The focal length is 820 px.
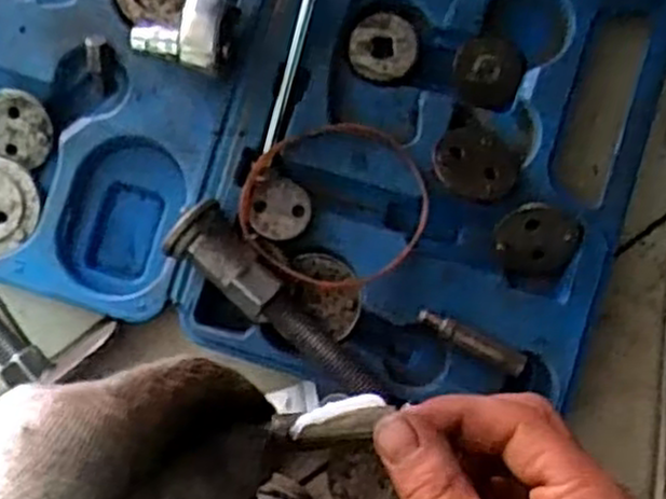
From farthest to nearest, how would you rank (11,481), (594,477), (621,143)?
(621,143), (594,477), (11,481)

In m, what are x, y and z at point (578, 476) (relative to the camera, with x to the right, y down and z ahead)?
(0.077, 0.071, 0.254)

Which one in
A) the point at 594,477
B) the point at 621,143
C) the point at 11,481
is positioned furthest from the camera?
the point at 621,143

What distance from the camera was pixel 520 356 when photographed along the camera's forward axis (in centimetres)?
38.1

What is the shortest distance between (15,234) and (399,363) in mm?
205

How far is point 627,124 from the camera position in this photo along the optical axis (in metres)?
0.40

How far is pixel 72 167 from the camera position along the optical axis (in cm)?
41.7

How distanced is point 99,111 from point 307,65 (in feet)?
0.35

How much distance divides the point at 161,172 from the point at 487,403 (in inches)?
8.88

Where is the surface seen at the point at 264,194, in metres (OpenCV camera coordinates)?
(-0.033, -0.027, 0.402)

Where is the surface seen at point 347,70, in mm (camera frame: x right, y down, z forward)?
(7, -90, 416)

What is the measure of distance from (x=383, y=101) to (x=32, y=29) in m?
0.18

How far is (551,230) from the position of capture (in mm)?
400

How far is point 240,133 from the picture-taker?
41.0 centimetres

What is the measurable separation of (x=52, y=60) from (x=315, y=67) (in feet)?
0.44

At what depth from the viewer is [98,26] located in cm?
41.7

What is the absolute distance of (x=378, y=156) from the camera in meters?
0.40

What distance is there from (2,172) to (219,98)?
116 mm

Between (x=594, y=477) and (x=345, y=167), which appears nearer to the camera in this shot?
(x=594, y=477)

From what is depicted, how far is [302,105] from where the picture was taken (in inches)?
16.09

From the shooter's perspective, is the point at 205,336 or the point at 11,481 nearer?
the point at 11,481

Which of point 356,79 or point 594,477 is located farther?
point 356,79

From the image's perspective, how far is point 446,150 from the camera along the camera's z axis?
39.4 centimetres
